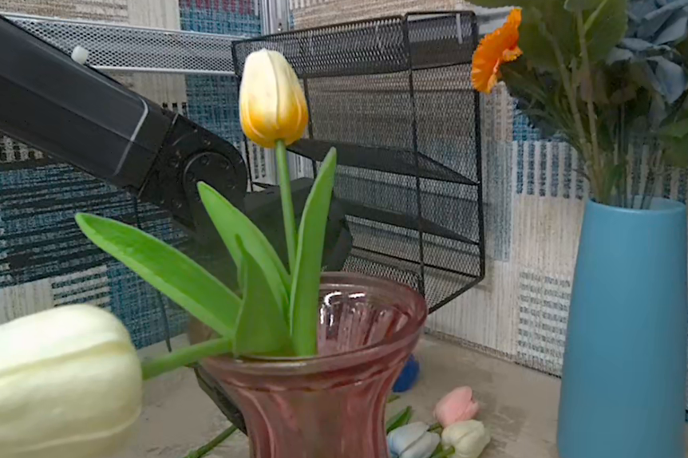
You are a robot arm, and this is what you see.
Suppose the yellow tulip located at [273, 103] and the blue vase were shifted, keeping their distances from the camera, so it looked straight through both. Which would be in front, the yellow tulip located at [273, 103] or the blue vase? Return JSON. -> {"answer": "the yellow tulip"}
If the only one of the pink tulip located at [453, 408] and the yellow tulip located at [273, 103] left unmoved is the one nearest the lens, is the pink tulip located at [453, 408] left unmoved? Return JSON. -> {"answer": "no"}
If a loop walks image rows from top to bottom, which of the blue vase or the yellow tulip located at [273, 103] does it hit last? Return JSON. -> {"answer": "the blue vase"}
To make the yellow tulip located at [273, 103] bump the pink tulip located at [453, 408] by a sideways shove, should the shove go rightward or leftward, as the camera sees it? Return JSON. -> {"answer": "rightward"}
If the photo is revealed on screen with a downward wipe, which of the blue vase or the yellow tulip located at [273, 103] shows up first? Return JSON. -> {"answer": "the yellow tulip"}
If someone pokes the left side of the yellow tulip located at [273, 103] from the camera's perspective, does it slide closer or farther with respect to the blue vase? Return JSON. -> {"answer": "closer"}
